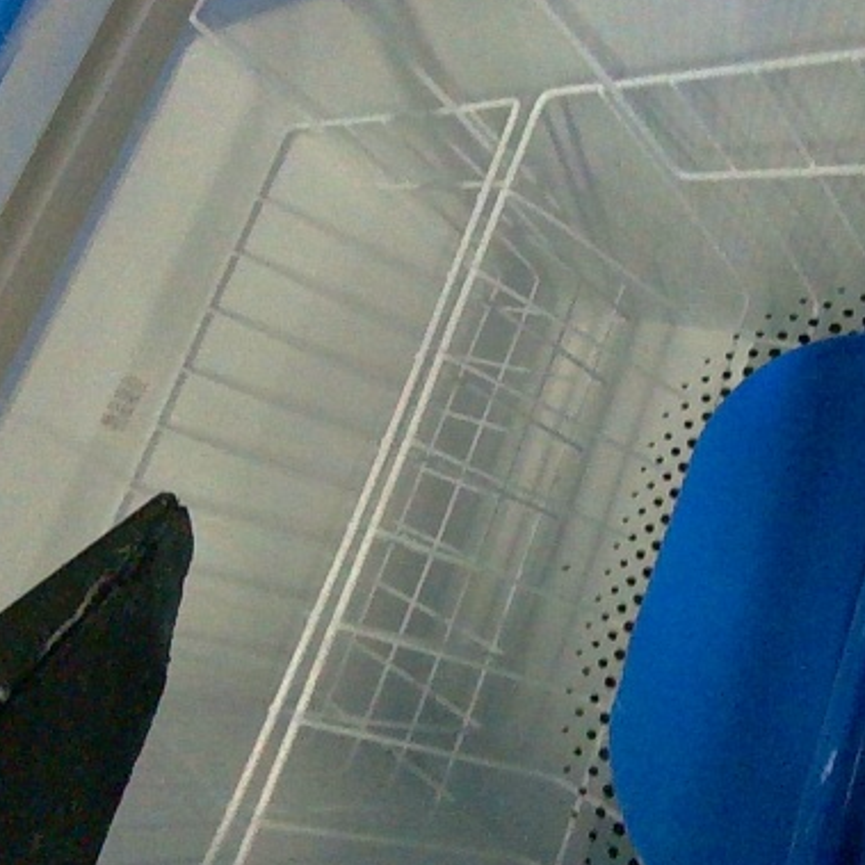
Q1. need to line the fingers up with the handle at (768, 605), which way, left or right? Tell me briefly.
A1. The handle at (768, 605) is positioned to the gripper's right.

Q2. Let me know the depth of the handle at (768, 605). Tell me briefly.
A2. From the lens, the handle at (768, 605) is about 0.110 m away.

